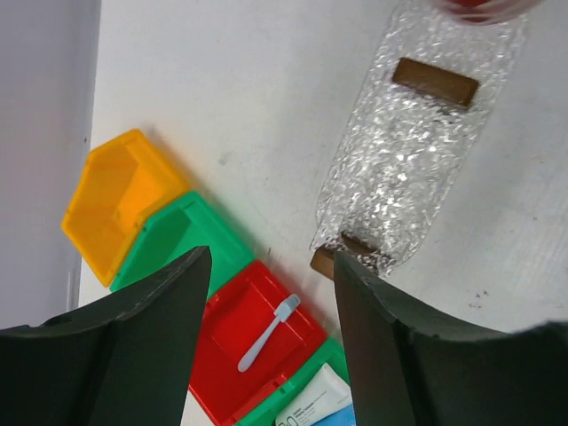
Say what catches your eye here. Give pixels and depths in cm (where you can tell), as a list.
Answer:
- red bin (226, 333): 49.0 cm
- whitish toothpaste tube (317, 402): 39.1 cm
- clear crinkled tray (410, 146)
- slim pale blue toothbrush (284, 311): 37.3 cm
- blue tube (345, 417)

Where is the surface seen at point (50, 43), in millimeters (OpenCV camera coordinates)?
(-335, -251, 498)

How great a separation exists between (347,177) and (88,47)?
1.492 feet

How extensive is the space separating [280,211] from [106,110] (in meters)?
0.329

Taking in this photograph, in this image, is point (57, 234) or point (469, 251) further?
point (57, 234)

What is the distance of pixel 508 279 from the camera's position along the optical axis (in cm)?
32.0

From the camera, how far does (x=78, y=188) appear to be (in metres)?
0.468

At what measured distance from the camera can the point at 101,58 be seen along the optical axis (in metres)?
0.514

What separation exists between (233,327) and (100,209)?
0.267 meters

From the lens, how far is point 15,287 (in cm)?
59.6

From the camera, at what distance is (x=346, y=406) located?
378 mm

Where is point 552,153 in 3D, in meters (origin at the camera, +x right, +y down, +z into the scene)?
(0.225, -0.053, 0.288)

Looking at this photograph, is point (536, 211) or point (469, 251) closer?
point (536, 211)

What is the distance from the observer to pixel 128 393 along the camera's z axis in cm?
7.5

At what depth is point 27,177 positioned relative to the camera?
543 mm

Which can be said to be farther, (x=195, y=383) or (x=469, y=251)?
(x=195, y=383)

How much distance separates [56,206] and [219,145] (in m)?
0.362

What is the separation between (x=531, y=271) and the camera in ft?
1.019
